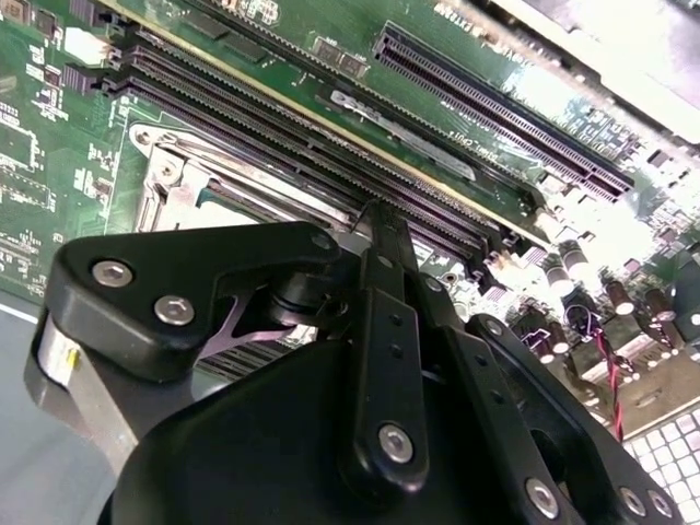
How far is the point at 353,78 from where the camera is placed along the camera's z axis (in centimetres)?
13.3

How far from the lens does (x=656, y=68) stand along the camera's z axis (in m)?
0.06

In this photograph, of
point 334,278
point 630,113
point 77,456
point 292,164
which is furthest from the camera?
point 77,456

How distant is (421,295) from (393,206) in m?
0.05

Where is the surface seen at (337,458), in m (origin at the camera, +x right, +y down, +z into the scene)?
(-0.002, 0.030, 0.065)

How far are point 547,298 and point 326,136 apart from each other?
0.361 ft

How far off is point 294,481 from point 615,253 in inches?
5.92

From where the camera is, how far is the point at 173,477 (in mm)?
53

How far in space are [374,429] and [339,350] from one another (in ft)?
0.08

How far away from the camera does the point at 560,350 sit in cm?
17.6

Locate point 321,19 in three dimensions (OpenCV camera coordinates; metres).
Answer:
(-0.008, -0.069, 0.124)

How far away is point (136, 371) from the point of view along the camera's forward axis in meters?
0.07

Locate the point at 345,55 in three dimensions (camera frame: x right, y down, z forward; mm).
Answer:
(-1, -61, 129)

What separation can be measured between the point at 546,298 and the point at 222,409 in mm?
150

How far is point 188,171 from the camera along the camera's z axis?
152 mm

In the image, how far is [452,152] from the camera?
0.14 metres

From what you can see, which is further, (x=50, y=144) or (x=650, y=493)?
(x=50, y=144)

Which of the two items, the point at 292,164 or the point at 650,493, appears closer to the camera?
the point at 650,493

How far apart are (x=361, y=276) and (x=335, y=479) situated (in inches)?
2.26

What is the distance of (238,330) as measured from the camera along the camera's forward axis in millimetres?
104

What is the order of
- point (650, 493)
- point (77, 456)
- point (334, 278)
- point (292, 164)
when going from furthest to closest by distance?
point (77, 456)
point (292, 164)
point (334, 278)
point (650, 493)

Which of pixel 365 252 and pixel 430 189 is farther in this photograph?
pixel 430 189

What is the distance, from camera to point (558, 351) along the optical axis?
177mm
